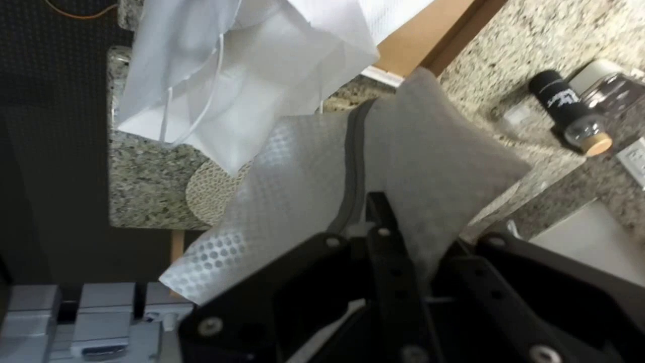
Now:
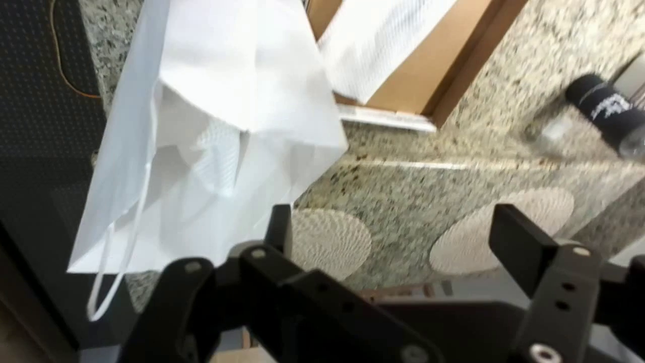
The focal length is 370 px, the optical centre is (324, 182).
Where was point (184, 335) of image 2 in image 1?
on the gripper
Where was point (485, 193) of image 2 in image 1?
hidden
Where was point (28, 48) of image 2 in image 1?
out of view
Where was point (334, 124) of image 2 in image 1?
[364, 45]
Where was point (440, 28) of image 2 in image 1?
[440, 1]
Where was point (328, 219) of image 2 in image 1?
hidden
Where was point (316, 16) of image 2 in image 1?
out of view
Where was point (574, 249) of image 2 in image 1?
on the gripper
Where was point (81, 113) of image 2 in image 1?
[58, 32]
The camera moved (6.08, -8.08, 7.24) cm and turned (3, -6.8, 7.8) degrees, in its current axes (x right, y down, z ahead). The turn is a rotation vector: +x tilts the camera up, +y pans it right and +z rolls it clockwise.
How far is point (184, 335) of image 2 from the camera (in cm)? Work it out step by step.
Same point in image 1: it moves with the camera, so can't triangulate
Depth by eye: about 8.3 cm
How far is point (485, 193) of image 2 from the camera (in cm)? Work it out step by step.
Same point in image 1: hidden, so can't triangulate
Depth by eye: about 77.0 cm
